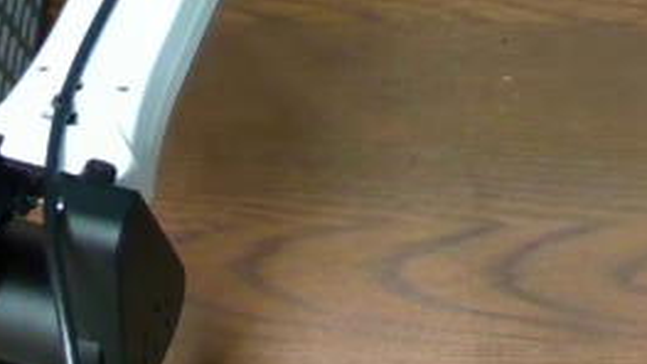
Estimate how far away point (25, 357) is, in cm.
48.4
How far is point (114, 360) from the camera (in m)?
0.471
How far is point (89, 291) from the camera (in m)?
0.449
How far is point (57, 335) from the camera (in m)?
0.477
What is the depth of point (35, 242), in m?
0.495
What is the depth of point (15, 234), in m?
0.497
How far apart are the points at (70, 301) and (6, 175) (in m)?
0.059
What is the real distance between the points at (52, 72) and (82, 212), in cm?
6.8
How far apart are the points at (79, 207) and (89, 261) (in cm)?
2.2
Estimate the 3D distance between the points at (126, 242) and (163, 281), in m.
0.065
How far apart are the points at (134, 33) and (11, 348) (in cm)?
14.6
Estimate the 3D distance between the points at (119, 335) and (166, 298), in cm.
4.8
